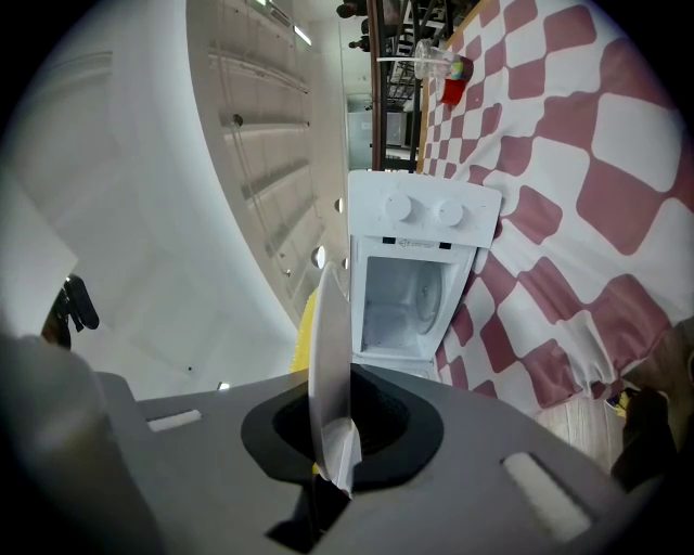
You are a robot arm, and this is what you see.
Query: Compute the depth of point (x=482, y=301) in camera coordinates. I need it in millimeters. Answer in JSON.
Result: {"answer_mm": 254}
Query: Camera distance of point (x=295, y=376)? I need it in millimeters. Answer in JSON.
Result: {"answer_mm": 82}
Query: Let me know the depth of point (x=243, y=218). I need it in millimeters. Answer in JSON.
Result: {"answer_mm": 1297}
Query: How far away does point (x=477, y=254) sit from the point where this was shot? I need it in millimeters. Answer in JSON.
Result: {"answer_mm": 270}
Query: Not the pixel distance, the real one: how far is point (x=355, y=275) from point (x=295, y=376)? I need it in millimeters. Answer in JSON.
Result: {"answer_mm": 250}
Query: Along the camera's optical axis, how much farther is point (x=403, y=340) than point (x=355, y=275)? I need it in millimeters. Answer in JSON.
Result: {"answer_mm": 153}
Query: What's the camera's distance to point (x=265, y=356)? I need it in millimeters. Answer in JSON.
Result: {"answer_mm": 2915}
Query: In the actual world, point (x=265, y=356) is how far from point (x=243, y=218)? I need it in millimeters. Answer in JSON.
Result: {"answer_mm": 2723}
